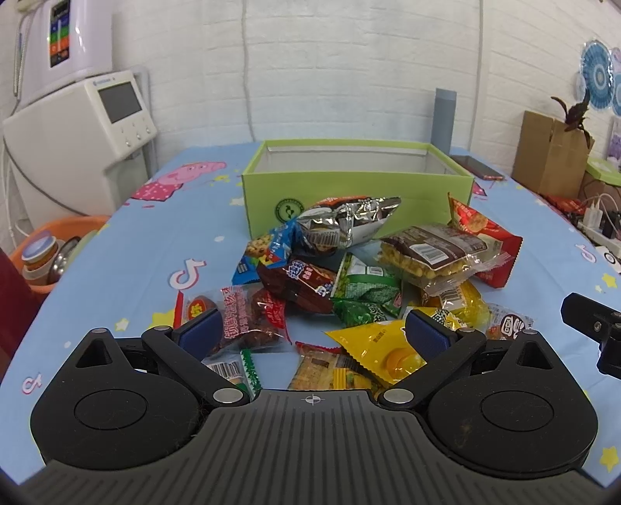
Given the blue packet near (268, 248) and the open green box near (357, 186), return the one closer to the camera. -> The blue packet.
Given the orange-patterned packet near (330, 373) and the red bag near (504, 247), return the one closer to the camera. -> The orange-patterned packet.
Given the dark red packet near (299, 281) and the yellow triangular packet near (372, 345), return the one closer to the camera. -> The yellow triangular packet.
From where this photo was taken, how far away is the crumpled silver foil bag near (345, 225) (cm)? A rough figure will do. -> 25 centimeters.
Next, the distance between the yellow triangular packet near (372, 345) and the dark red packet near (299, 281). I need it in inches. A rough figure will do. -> 4 inches.
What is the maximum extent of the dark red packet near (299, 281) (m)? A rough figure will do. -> 0.07 meters.
